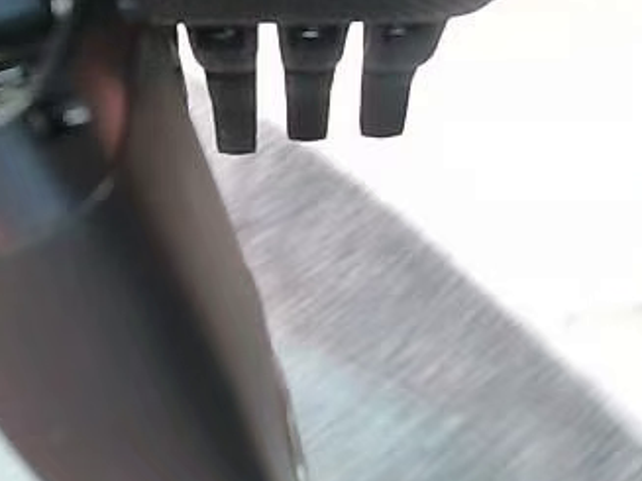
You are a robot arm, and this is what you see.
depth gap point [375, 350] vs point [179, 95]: 452 mm.
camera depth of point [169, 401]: 80 mm.
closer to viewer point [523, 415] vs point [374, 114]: Point [374, 114].
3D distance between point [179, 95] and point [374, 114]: 67 mm.
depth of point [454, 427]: 514 mm.
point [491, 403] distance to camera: 506 mm.
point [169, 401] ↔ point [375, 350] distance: 459 mm.
